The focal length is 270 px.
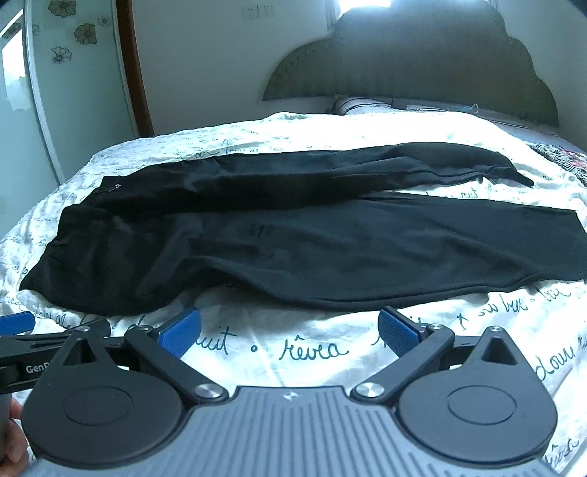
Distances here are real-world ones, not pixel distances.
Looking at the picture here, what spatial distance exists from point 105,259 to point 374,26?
5.173ft

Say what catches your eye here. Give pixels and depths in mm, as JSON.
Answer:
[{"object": "dark scalloped headboard", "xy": [422, 62], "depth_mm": 1124}, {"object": "pillow", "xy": [367, 105], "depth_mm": 1121}, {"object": "narrow cuff", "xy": [514, 173], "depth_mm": 368}]

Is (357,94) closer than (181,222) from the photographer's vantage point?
No

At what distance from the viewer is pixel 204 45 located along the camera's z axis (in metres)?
1.189

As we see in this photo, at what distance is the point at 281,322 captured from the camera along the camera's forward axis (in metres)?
0.225

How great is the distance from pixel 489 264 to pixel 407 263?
0.102 m

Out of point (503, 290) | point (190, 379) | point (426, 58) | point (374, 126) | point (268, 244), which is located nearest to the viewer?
point (190, 379)

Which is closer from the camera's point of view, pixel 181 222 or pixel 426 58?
pixel 181 222

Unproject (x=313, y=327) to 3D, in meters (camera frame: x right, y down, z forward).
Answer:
(0.019, 0.062, 0.217)

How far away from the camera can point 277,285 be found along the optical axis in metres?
0.237

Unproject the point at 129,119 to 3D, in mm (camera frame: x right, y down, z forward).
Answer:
(-967, -792, 1316)

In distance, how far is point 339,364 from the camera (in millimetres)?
186

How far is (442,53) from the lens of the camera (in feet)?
3.461

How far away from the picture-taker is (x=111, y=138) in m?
1.178

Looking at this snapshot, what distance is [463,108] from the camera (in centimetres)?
109.3

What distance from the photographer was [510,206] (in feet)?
1.035

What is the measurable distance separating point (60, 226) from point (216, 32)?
4.685ft

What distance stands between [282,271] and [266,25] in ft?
4.964
